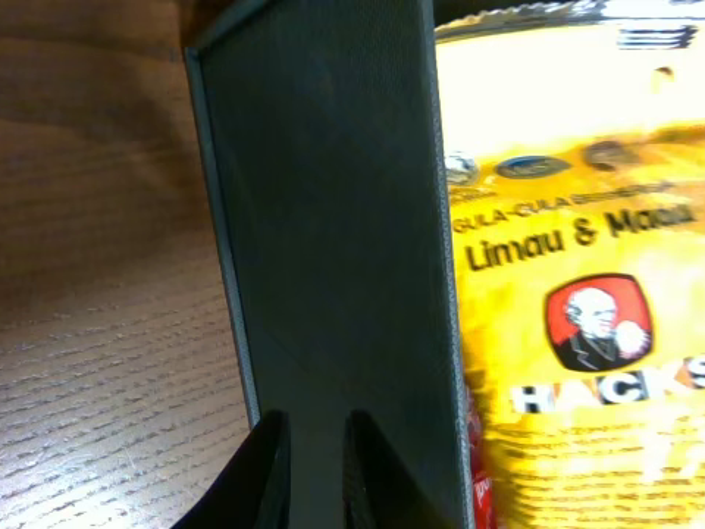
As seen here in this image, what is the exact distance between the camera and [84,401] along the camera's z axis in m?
0.118

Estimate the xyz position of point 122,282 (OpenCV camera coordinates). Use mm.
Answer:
(-61, 5, 122)

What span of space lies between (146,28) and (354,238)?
3.23 inches

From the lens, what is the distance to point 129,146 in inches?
4.72

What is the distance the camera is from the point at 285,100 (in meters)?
0.103

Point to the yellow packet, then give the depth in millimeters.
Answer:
(589, 294), 118 millimeters

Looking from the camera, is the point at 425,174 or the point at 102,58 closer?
the point at 425,174

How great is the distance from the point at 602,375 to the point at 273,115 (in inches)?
3.83

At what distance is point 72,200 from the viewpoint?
0.112 m

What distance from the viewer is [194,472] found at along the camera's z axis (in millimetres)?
140

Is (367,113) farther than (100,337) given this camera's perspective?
No

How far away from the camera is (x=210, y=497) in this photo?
0.059m

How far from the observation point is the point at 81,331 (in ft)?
0.382

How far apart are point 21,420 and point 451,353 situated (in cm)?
10.4

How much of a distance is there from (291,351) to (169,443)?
4.9 cm

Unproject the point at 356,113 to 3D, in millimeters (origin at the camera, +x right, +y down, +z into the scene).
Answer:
(0, -27, 87)

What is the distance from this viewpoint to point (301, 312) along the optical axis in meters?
0.115
